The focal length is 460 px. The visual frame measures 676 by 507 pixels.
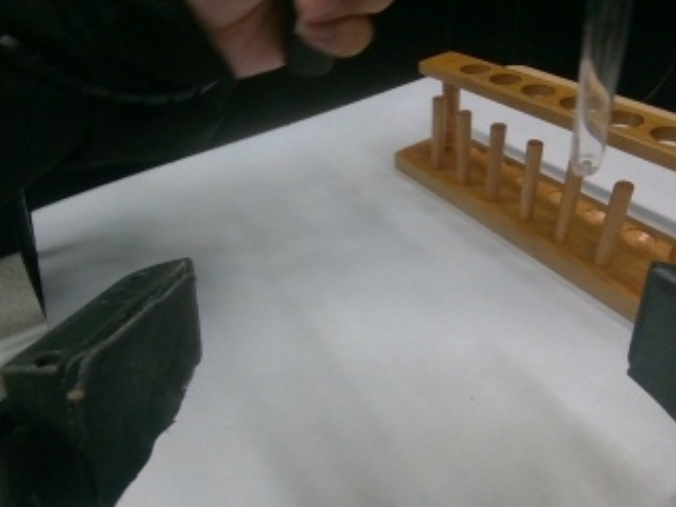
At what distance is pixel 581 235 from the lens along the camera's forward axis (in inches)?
11.36

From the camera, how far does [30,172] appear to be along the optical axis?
236 millimetres

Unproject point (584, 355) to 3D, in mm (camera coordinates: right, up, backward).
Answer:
(132, -55, -238)

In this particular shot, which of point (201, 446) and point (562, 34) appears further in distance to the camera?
point (562, 34)

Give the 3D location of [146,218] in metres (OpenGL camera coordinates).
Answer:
(-0.159, 0.029, -0.395)

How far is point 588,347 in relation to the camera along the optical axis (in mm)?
241

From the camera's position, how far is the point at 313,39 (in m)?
0.198

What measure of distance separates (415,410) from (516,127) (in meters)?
0.317

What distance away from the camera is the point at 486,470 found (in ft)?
0.660

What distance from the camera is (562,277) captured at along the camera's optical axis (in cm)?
28.2

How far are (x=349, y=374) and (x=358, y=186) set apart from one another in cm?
18.7

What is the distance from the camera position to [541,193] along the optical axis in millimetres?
328

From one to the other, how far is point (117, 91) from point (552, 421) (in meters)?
0.259

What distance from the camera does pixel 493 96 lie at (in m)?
0.314

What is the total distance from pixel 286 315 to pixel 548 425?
0.521 feet

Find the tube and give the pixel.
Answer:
(596,85)

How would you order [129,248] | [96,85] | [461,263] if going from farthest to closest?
1. [129,248]
2. [461,263]
3. [96,85]

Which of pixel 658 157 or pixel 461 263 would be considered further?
pixel 461 263
